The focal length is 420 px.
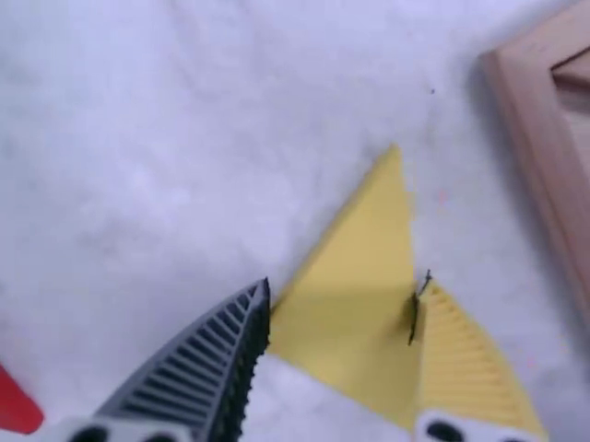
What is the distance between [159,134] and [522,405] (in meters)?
0.10

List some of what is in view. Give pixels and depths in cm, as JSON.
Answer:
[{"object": "yellow triangle", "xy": [356, 277], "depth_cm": 11.5}]

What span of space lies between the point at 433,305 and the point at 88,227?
0.326 feet

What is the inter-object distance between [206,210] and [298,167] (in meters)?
0.03

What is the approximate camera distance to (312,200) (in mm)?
116

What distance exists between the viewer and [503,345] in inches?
5.00

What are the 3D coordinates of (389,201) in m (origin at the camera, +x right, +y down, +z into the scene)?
(0.025, -0.005, 0.110)

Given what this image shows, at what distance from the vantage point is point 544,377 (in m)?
0.13

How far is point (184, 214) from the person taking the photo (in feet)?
0.39

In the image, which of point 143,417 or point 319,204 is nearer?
point 143,417

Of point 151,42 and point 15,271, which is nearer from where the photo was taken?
point 151,42

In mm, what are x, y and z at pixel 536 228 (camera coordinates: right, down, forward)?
(66, 2, 115)

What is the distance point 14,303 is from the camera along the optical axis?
0.430ft

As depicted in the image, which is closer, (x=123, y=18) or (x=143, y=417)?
(x=143, y=417)

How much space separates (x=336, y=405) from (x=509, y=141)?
0.315 feet

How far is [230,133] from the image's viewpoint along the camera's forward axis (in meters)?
0.11

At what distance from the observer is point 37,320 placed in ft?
0.43

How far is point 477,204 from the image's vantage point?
114mm
